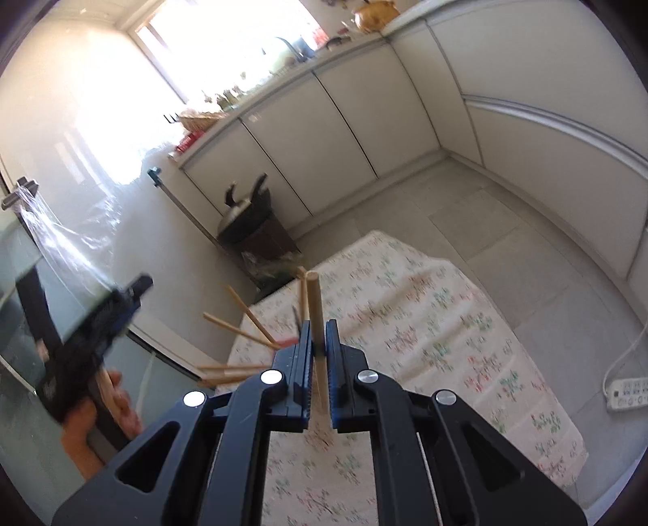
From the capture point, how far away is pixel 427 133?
3.439ft

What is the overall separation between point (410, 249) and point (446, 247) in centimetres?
34.2

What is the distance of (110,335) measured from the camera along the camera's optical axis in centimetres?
19.3

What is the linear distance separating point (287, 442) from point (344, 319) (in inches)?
10.06

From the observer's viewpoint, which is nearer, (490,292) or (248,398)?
(248,398)

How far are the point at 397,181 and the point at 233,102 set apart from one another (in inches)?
46.72

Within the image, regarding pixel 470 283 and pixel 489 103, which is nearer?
pixel 470 283

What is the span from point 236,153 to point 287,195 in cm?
33.4

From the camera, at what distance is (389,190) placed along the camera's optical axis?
1.233 meters

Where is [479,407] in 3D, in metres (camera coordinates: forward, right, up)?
(0.239, 0.210, -0.183)

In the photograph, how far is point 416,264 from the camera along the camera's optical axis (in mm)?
478

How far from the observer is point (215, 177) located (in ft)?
3.640

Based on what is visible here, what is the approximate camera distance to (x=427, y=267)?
45.2 centimetres

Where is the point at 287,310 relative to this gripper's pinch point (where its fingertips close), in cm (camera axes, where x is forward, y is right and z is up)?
(45.6, -7.7, -6.5)

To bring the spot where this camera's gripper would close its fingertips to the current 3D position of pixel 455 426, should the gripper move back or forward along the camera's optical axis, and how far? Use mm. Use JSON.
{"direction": "back", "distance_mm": 78}

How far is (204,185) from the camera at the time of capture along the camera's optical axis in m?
1.123

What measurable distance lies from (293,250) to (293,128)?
59.0cm

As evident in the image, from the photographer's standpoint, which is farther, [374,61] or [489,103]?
[374,61]

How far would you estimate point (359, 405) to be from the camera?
6.9 centimetres

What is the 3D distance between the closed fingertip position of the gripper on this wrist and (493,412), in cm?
28.4

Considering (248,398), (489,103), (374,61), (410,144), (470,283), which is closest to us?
(248,398)

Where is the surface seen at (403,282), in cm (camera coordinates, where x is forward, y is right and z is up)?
(45.0, 15.7, -2.8)

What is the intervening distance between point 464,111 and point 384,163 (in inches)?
20.81

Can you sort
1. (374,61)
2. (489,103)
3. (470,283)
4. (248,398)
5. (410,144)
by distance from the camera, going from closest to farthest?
(248,398), (470,283), (489,103), (374,61), (410,144)

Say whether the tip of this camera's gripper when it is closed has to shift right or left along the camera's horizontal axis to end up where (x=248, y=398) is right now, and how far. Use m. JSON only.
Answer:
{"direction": "left", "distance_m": 0.023}

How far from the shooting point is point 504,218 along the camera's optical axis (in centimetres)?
69.9

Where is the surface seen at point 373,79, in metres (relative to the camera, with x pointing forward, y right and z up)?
(0.875, 0.242, 0.850)
